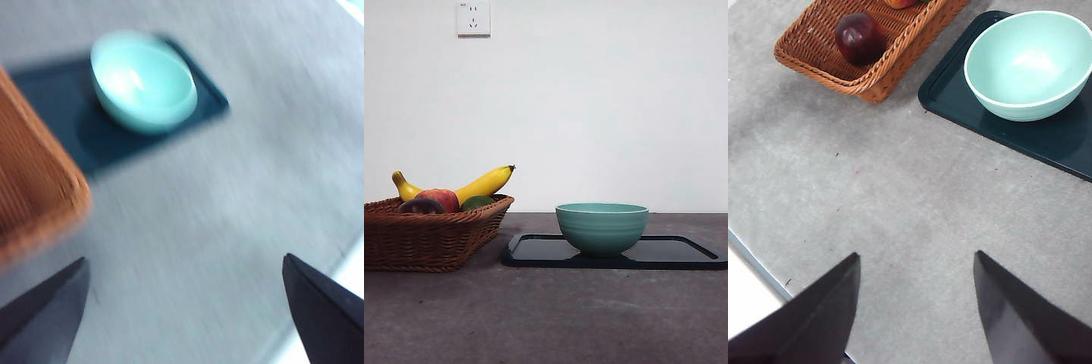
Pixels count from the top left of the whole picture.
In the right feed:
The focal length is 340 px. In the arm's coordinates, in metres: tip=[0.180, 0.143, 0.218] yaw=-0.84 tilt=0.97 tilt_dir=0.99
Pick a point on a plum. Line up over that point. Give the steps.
Plum: pixel (860, 38)
Spot straight below the gripper: (998, 337)
Offset right in the picture ≈ -0.122 m
Offset up in the picture ≈ 0.349 m
Picture right, in the arm's axes = (cos(yaw), sin(yaw)) = (cos(-0.84), sin(-0.84)) = (0.667, -0.745)
Picture up, in the arm's axes = (-sin(yaw), cos(yaw)) = (0.745, 0.667)
Move = offset right · picture right + offset up · picture up = -0.122 · (0.667, -0.745) + 0.349 · (0.745, 0.667) = (0.179, 0.324) m
Goal = tip + move = (0.180, 0.143) + (0.179, 0.324) = (0.359, 0.467) m
Distance to move = √(0.179² + 0.324²) = 0.370 m
Lined up before moving (within 0.02 m)? 0.370 ≥ 0.02, so no
